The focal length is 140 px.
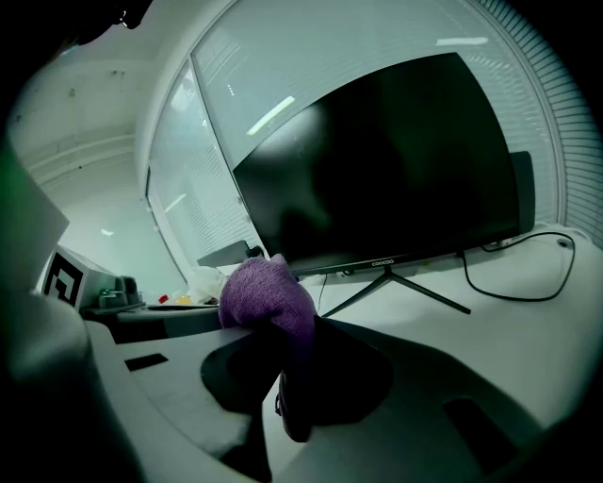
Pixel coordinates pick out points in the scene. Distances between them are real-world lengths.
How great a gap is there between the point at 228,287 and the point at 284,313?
0.042 metres

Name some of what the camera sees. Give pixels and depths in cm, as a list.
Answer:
- monitor (397, 170): 20.1 cm
- cloth (264, 292): 8.4 cm

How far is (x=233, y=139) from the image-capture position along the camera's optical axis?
51.7 cm

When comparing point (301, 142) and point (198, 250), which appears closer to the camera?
point (301, 142)

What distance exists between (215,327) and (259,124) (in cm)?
63.7

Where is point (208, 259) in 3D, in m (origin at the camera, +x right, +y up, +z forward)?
(-0.699, -0.128, 0.954)

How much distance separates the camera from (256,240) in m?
0.652

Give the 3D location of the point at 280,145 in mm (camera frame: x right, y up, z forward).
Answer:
(-48, 216, 279)

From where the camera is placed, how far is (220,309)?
89 mm

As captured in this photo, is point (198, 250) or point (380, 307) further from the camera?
point (198, 250)

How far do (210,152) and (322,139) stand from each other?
669 millimetres

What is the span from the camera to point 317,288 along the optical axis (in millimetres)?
485

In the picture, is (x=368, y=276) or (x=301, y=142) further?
(x=368, y=276)

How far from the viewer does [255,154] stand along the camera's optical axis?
0.316 m

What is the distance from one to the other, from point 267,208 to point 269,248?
0.120 m

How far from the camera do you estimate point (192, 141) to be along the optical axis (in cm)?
62.1

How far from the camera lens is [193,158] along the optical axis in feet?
2.202

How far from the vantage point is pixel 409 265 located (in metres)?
0.349
